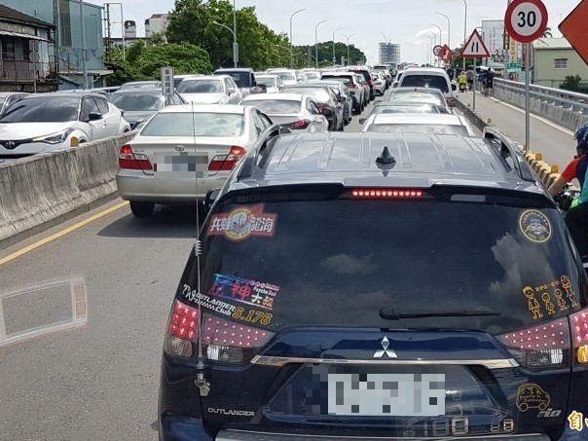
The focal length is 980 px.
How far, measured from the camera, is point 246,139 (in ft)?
42.2

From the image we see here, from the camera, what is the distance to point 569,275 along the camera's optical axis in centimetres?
372

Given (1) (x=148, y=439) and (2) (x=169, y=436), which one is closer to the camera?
(2) (x=169, y=436)

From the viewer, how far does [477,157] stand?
4338 millimetres

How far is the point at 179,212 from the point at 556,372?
11150mm

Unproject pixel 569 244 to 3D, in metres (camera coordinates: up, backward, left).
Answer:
(-0.09, -3.83, -1.07)

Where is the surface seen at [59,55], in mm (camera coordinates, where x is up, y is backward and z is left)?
(11154, -65756, 15868)

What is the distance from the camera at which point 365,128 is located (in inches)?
530

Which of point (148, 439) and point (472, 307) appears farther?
point (148, 439)

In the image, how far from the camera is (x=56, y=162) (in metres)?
14.1

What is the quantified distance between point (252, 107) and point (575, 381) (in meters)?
11.6

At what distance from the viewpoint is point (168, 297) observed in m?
8.81

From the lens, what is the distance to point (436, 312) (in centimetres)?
356

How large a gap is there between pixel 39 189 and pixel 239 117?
2.94 metres

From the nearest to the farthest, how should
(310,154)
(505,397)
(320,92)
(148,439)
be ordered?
1. (505,397)
2. (310,154)
3. (148,439)
4. (320,92)

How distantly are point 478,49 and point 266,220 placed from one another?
28.8 meters

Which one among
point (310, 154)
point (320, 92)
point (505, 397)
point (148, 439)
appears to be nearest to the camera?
point (505, 397)

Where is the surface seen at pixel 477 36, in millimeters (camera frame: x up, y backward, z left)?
(5895, -31464, -5876)

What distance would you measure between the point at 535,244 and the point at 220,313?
3.98 feet

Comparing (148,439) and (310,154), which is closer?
(310,154)

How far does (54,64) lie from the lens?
63.0 m

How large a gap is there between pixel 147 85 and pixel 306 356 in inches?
1185

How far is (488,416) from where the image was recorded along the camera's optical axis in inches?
138
